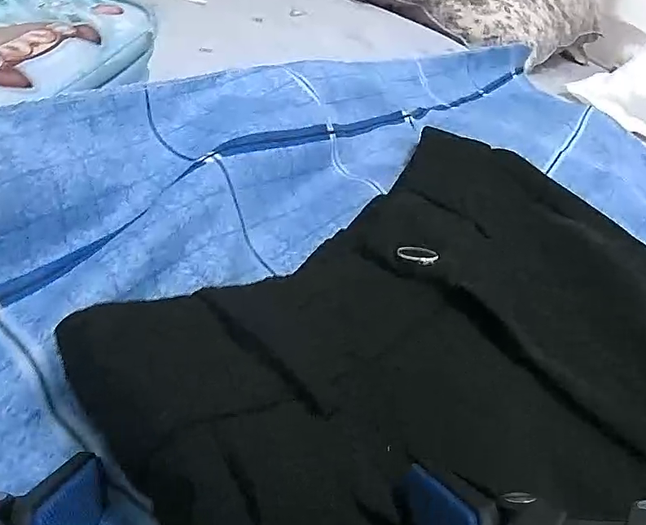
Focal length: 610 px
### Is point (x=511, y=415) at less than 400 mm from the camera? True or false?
True

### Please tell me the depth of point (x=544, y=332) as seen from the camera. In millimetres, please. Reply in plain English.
The distance between the lens and point (x=544, y=332) is 218 mm.

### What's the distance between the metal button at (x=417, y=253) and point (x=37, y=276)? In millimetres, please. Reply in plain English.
The distance separating the metal button at (x=417, y=253) and point (x=37, y=276) is roughly 144 mm.

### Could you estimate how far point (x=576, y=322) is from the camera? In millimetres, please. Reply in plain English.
In camera coordinates, point (x=576, y=322) has a depth of 228 mm.

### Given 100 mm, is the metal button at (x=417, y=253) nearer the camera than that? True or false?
False

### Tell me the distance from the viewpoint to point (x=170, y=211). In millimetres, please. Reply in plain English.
Measured from the camera, point (x=170, y=211) is 226 mm away.

